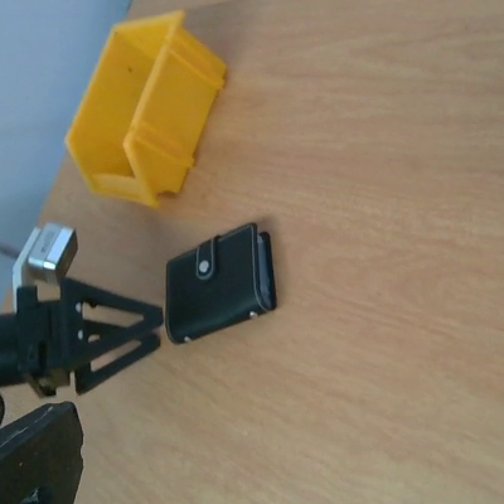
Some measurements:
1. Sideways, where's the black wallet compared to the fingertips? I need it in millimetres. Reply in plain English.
From here, 65 millimeters left.
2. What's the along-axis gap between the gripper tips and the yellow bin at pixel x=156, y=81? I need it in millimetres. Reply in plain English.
399 millimeters in the pointing direction.
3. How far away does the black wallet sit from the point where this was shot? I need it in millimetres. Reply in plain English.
400 millimeters, roughly.
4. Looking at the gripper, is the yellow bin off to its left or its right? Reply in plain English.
Pretty sure it's left.
